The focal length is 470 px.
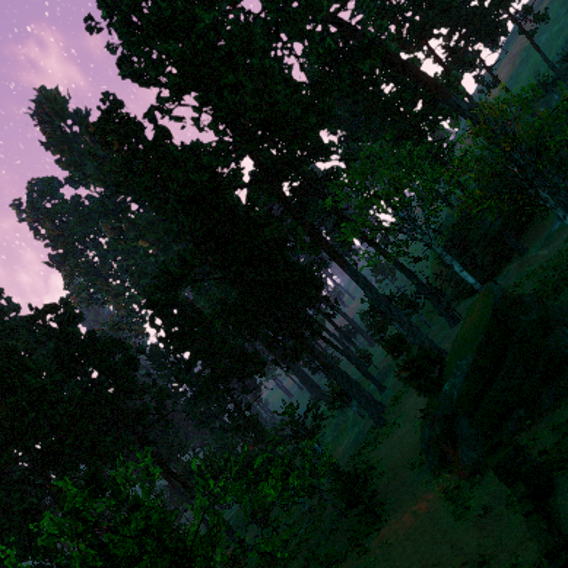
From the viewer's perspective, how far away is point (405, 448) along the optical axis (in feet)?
91.0

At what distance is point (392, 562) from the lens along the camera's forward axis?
61.0ft

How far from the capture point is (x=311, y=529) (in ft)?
96.6

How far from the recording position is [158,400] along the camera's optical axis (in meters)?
46.3

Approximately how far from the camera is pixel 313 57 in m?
32.0

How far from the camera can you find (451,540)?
54.5 feet

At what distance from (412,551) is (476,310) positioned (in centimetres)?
1079

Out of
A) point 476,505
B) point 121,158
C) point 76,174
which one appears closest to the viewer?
point 476,505

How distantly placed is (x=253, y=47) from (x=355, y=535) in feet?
112

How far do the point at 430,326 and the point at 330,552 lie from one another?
35.5m

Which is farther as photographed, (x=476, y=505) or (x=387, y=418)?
(x=387, y=418)

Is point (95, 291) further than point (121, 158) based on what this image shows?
Yes

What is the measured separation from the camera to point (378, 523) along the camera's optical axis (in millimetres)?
22663

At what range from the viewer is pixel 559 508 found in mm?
13106

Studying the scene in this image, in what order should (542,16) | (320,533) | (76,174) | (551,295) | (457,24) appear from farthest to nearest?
(76,174) > (457,24) > (542,16) > (320,533) > (551,295)

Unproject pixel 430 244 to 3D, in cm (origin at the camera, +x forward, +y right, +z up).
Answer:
(3794, 1207, 309)

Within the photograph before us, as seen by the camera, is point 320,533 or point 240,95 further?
point 240,95

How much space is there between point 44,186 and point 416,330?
70.7m

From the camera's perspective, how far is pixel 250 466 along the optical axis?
42.2 m

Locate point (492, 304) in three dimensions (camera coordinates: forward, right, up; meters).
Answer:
(20.05, 9.29, -0.97)

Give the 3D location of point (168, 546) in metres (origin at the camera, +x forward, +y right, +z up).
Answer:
(21.75, -5.45, -12.57)

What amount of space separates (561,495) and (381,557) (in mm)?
9219

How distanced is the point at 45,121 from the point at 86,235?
2006cm
